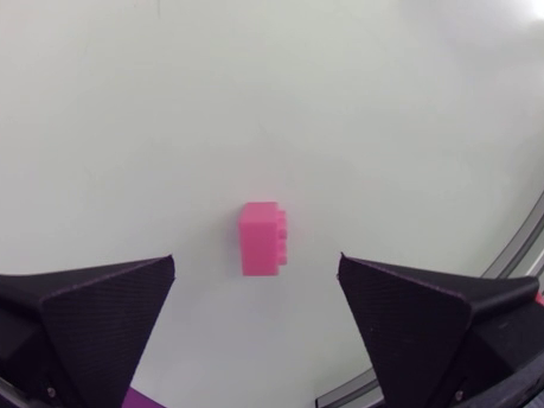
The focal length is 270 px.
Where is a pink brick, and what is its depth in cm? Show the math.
Pixel: (263, 237)
Edges: (238, 238), (286, 238)
Span in the image = 286 - 238 = 48 px
Physical span ≈ 2.5 cm
Depth = focal length × physical span / span in the image = 270 × 2.5 / 48 = 14.1 cm
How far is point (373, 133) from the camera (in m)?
0.143
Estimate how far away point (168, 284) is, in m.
0.109
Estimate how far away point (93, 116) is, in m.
0.154
